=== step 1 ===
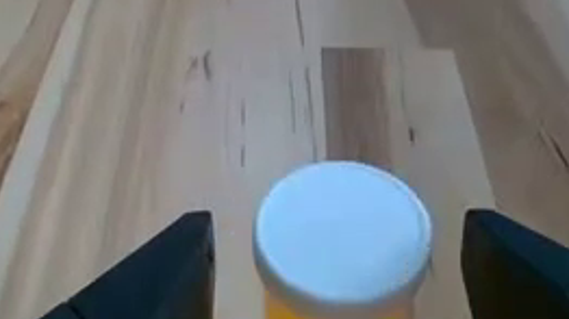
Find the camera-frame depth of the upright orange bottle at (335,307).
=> Depth: 9.7 cm.
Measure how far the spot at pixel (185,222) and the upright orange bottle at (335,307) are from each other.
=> Straight line: 2.4 cm.
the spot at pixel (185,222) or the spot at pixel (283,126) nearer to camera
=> the spot at pixel (185,222)
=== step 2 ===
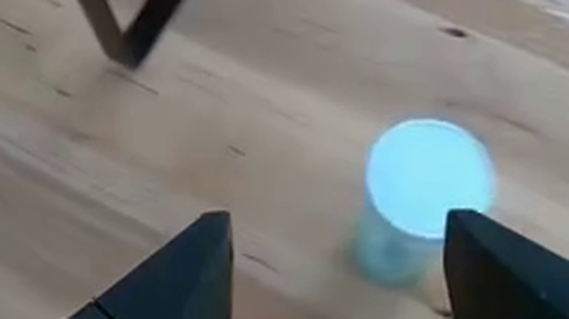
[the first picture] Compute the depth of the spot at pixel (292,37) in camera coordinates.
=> 23.4 cm, roughly.
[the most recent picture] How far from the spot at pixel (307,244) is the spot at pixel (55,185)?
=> They're about 7.6 cm apart.
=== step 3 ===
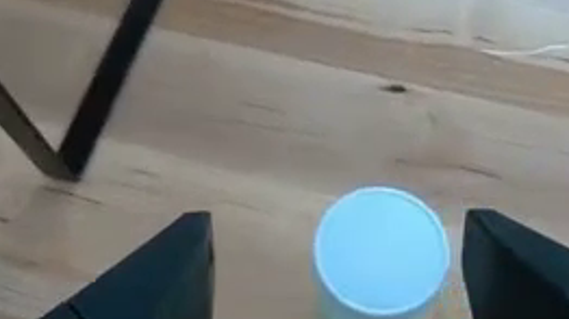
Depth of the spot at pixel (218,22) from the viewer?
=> I'd say 23.8 cm.
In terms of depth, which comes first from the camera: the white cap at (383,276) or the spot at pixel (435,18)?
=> The white cap at (383,276) is nearer the lens.
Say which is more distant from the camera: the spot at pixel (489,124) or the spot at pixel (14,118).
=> It's the spot at pixel (489,124).
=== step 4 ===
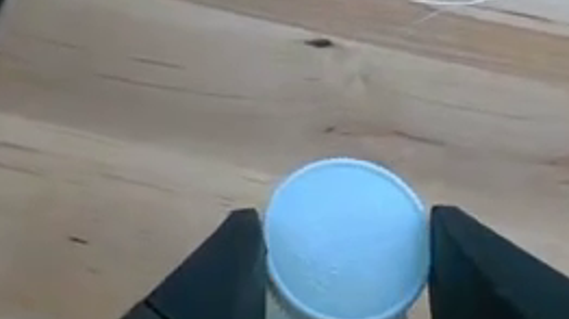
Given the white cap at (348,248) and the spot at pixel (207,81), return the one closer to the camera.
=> Should be the white cap at (348,248).
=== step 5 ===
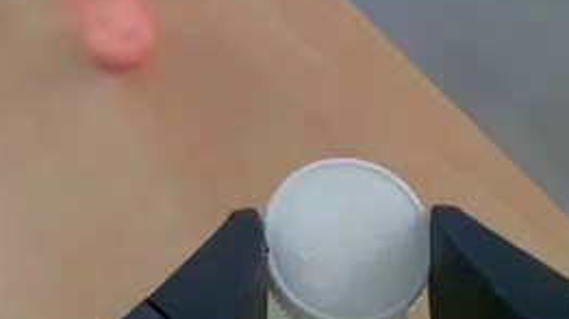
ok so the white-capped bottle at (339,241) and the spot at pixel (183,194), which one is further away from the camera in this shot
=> The spot at pixel (183,194) is further away.
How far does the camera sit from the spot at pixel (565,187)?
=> Estimated at 123.4 cm.
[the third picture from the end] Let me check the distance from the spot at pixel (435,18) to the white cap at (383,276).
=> Straight line: 12.8 cm.
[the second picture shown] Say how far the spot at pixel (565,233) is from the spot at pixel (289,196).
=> About 8.1 cm, straight-line.
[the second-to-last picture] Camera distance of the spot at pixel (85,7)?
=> I'd estimate 18.9 cm.
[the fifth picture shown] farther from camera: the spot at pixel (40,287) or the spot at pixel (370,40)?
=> It's the spot at pixel (370,40).
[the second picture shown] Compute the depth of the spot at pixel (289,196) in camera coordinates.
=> 20.7 cm from the camera.
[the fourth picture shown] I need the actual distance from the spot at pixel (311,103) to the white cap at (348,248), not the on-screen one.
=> About 8.5 cm apart.
